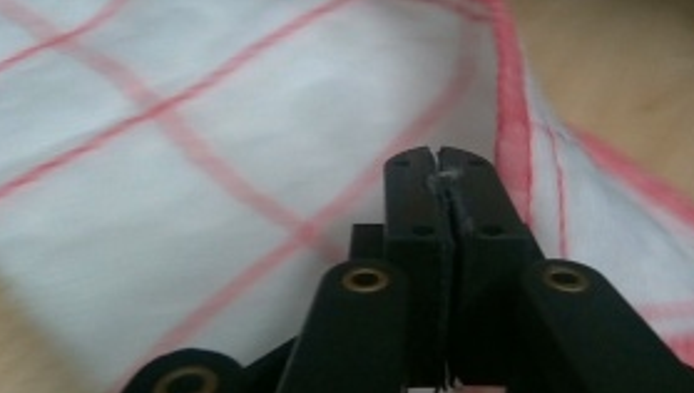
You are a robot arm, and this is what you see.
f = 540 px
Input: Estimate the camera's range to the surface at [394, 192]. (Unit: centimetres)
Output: 8.9 cm
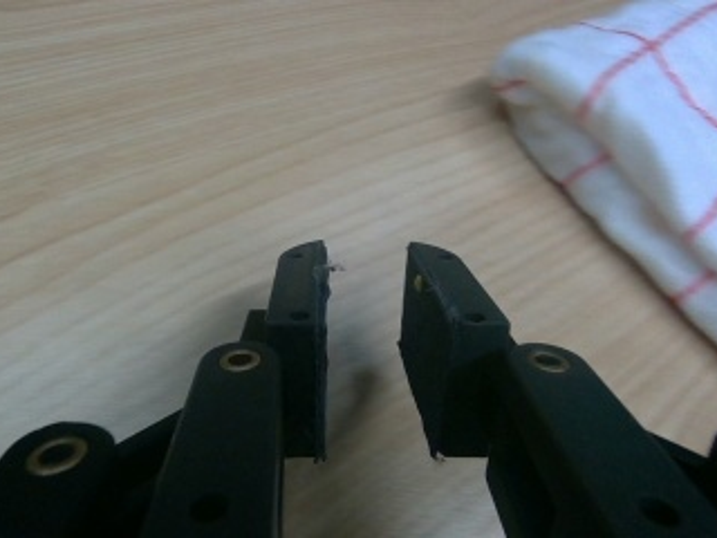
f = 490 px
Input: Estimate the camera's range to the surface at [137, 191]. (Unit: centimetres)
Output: 13.1 cm
